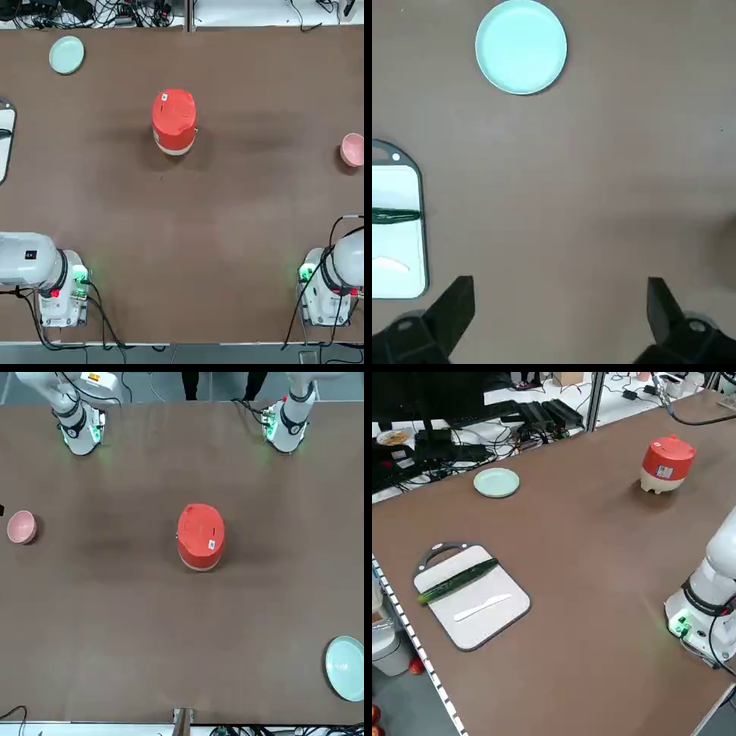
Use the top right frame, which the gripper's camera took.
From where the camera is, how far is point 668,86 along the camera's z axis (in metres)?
0.598

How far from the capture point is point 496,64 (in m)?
0.623

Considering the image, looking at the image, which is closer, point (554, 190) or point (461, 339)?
point (554, 190)

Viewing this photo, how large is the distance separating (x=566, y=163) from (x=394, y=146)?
14.83 inches

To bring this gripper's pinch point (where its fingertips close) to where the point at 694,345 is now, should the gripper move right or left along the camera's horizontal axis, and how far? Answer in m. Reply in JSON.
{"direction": "right", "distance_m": 0.037}

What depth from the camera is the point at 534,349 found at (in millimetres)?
687

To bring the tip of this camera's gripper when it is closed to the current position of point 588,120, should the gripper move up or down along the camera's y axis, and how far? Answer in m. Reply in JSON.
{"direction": "up", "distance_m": 0.184}

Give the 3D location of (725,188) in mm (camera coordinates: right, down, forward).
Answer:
(372, 14, 607)

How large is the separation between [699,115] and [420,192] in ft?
2.053

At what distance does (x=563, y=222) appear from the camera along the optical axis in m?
0.649

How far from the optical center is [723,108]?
1.940 feet

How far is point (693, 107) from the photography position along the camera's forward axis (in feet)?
1.959

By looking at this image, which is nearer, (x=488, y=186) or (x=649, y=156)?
(x=649, y=156)

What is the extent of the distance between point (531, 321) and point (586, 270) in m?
0.178

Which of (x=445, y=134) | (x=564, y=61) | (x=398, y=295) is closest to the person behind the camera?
(x=564, y=61)

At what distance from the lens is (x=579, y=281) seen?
2.164 feet

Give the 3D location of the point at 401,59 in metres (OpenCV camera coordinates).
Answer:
(-0.319, -0.258, 0.646)

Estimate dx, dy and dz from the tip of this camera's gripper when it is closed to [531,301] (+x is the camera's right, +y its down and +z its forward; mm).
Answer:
(-55, 221, 520)

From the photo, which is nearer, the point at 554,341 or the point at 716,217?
the point at 716,217

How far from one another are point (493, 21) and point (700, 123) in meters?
0.478

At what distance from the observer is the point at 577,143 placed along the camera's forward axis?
62.8 centimetres

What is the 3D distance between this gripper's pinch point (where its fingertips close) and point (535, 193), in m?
0.496

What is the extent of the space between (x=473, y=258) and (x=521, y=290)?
133 mm

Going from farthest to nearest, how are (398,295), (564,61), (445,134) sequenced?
(398,295) → (445,134) → (564,61)

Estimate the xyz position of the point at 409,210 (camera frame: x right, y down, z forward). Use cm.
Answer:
(-31.8, 6.3, 67.4)

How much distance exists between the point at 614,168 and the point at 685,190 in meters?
0.163

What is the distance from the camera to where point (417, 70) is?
25.41 inches
